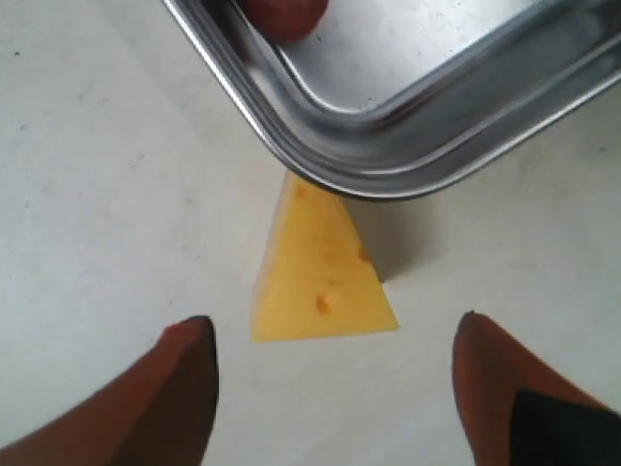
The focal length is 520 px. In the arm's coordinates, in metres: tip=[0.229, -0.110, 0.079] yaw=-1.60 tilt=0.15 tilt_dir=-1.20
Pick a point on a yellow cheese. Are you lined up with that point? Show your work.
Yellow cheese: pixel (319, 290)
Going straight down, the gripper lands at: (312, 266)
Gap right in the image ≈ 0.002 m
Gap up in the image ≈ -0.009 m
Image right, in the arm's axes = (cos(yaw), sin(yaw)) = (cos(-1.60), sin(-1.60)) = (-0.029, -1.000)
Image up, in the arm's axes = (-sin(yaw), cos(yaw)) = (1.000, -0.029)
Move = gap right * image right + gap up * image up = 0.002 * (-0.029, -1.000) + (-0.009) * (1.000, -0.029) = (-0.009, -0.002) m
Goal = tip + move = (0.229, -0.110) + (-0.009, -0.002) = (0.220, -0.112) m
Distance to move = sqrt((-0.009)^2 + (-0.002)^2) = 0.009 m
Lined up (within 0.02 m)? 0.009 < 0.02, so yes
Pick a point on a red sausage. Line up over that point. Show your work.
Red sausage: pixel (285, 10)
Going straight down, the gripper lands at: (312, 266)
Gap right in the image ≈ -0.006 m
Gap up in the image ≈ 0.078 m
Image right, in the arm's axes = (cos(yaw), sin(yaw)) = (cos(-1.60), sin(-1.60)) = (-0.029, -1.000)
Image up, in the arm's axes = (-sin(yaw), cos(yaw)) = (1.000, -0.029)
Move = gap right * image right + gap up * image up = -0.006 * (-0.029, -1.000) + 0.078 * (1.000, -0.029) = (0.078, 0.004) m
Goal = tip + move = (0.229, -0.110) + (0.078, 0.004) = (0.307, -0.106) m
Distance to move = sqrt(0.078^2 + 0.004^2) = 0.078 m
Already lined up (within 0.02 m)? 0.078 >= 0.02, so no
